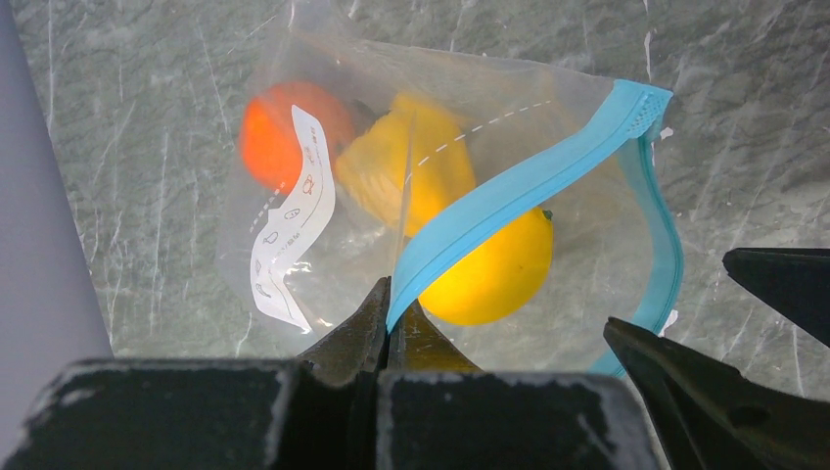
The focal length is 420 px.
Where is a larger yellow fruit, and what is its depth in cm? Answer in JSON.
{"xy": [493, 281], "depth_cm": 21.2}
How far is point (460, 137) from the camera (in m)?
0.296
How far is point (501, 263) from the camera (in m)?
0.209
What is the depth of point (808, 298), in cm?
15.7
